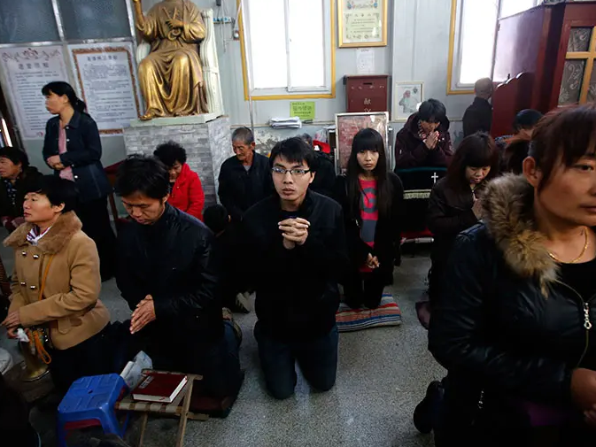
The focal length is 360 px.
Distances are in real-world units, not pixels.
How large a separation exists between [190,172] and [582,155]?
312 centimetres

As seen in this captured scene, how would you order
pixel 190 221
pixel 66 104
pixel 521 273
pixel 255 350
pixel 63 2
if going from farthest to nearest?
pixel 63 2
pixel 66 104
pixel 255 350
pixel 190 221
pixel 521 273

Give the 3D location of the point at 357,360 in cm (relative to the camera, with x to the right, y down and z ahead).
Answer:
(42, 97, 259)

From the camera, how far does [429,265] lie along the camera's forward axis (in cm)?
391

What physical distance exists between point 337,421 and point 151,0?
5906 millimetres

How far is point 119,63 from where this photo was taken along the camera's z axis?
17.4 ft

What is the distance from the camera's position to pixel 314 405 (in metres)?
2.24

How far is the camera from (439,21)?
208 inches

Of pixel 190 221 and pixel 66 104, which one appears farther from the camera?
pixel 66 104

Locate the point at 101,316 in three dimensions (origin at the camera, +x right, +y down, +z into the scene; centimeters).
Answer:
(-119, 56, 220)

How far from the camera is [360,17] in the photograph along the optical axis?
5.30 meters

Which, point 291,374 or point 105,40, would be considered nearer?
point 291,374

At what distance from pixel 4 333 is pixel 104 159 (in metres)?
3.44

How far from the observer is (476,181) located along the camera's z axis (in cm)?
245

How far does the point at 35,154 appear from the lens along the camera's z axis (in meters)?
5.75

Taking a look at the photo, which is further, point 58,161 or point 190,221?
point 58,161

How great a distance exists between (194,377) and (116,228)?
3.33 metres

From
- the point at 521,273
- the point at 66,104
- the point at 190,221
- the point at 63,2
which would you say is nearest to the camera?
the point at 521,273

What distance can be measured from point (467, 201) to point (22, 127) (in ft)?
21.3

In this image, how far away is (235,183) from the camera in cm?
347

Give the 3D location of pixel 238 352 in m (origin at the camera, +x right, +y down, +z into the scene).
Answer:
(-0.43, 0.93, 2.63)

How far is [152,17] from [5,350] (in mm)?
3729

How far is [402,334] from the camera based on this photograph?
2840 millimetres
